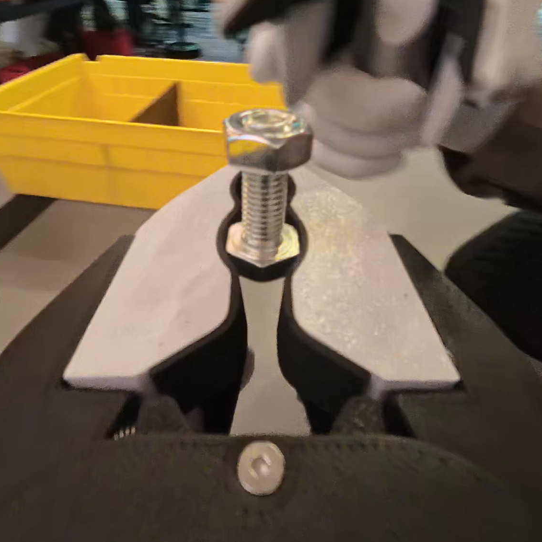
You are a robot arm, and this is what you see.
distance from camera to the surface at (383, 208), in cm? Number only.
41.1
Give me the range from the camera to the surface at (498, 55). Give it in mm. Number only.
76
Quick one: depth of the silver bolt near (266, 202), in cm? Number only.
8.3
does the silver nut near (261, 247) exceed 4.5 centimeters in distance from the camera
Yes
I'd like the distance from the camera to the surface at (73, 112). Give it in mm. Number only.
485
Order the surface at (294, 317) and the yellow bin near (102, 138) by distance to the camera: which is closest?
surface at (294, 317)
